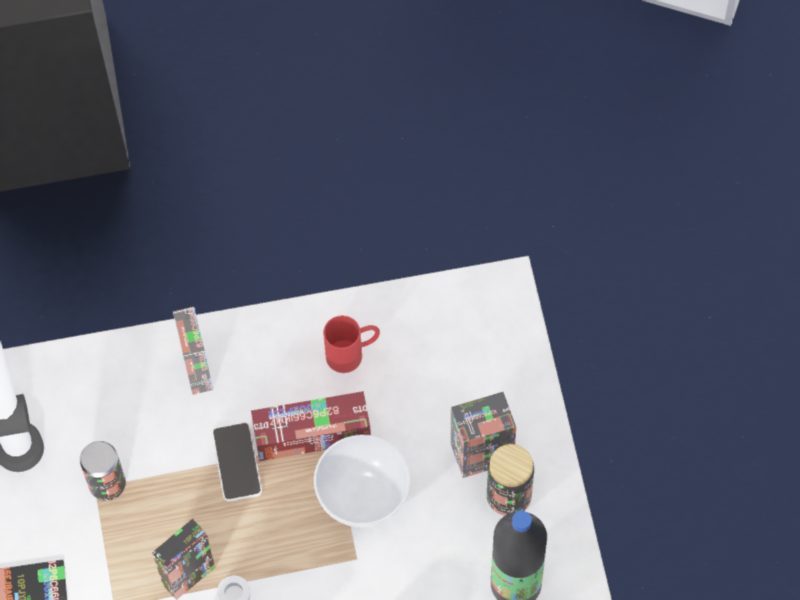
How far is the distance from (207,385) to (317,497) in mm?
306

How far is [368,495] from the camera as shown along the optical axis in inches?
160.81

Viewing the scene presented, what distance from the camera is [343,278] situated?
5.264 metres

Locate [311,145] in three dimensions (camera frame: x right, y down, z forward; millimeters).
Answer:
(-204, -356, 5415)

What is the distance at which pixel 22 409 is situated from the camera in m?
3.970

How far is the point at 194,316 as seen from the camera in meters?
4.059

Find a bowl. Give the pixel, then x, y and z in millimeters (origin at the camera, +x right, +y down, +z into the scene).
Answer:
[362,481], at (-65, 316, 4096)

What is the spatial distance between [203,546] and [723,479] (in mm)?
1520

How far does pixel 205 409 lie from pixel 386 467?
343mm

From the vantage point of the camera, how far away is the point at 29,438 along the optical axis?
160.82 inches

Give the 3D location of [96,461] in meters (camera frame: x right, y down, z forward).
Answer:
(-0.515, 0.274, 3.993)

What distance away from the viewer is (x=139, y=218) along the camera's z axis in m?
5.338

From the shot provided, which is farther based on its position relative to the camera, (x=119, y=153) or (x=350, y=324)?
(x=119, y=153)

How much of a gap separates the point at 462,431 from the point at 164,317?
1426 mm

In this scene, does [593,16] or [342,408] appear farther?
[593,16]

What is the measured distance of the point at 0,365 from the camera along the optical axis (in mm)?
3893

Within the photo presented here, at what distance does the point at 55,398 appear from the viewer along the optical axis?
4178 millimetres

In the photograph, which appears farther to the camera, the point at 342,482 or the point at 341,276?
the point at 341,276
